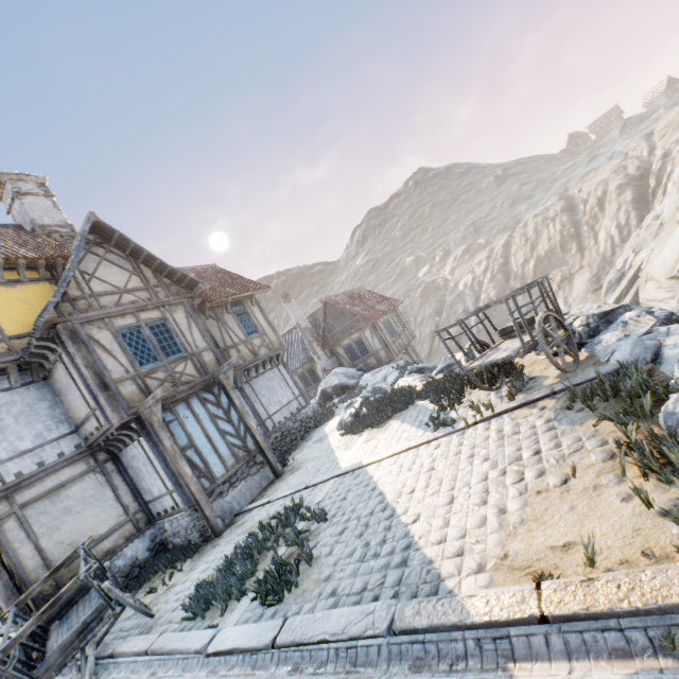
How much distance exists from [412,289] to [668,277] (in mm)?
44820

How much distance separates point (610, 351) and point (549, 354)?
1028mm

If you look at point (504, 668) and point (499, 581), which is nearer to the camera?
point (504, 668)

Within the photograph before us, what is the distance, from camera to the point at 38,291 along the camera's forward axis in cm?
1052

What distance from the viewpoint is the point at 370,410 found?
1117 centimetres

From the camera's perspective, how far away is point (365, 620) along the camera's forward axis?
346 centimetres

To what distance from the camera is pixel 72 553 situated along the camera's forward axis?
24.8 feet

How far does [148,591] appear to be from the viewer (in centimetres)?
787

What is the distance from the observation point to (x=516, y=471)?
14.7 ft

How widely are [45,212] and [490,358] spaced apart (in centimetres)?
1664

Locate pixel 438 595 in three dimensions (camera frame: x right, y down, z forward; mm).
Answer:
(928, 2398, 3178)

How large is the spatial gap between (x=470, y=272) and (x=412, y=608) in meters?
58.7

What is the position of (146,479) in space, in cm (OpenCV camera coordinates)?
(-572, 414, 1009)

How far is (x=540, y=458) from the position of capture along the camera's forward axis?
4445 millimetres

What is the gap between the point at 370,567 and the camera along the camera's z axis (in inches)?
173

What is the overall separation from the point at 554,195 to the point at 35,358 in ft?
223

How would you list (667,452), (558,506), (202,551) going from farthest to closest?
(202,551)
(558,506)
(667,452)

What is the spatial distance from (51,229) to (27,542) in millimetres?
10913

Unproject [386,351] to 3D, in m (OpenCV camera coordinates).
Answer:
(3.16, 0.82, 22.70)

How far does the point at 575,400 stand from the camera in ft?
17.3

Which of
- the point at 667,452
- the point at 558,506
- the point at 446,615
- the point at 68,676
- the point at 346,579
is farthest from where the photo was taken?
the point at 68,676

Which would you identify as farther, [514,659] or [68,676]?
[68,676]

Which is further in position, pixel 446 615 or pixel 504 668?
pixel 446 615
